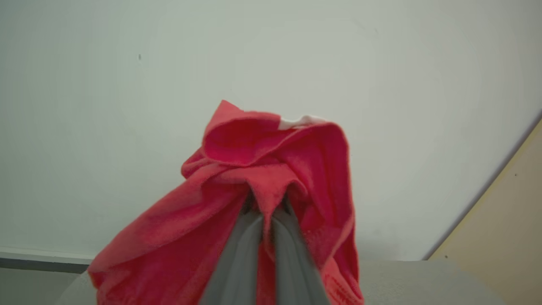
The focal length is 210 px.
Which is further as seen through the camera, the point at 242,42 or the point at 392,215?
the point at 392,215

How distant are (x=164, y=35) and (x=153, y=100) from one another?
0.12 metres

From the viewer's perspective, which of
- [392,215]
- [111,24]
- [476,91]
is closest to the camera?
[111,24]

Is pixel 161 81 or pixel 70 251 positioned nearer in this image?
pixel 161 81

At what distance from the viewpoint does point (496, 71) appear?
20.81 inches

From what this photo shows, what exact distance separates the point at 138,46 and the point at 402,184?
766 mm

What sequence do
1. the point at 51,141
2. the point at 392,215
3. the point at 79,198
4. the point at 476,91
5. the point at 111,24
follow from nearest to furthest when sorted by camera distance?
the point at 111,24 → the point at 51,141 → the point at 79,198 → the point at 476,91 → the point at 392,215

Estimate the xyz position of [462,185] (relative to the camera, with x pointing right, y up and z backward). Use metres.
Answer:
(0.677, -0.061, -0.699)

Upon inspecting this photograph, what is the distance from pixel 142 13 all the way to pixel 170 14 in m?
0.04

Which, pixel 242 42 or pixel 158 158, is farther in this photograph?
pixel 158 158

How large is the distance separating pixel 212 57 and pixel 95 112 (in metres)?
0.24

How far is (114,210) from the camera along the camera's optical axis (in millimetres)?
477

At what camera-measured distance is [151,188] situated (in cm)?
47.5

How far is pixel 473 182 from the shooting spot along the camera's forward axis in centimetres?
70.0

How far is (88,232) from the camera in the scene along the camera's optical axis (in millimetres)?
487

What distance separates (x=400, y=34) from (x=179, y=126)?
1.718 feet

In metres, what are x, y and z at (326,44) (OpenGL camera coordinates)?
(0.116, 0.256, -0.423)

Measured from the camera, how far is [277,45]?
0.41m

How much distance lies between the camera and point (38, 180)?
1.338 ft

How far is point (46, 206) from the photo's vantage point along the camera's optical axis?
434mm

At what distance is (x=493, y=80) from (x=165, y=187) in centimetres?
91.7

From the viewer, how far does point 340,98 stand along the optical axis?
481 millimetres

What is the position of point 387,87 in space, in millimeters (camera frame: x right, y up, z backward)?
(285, 196, -495)
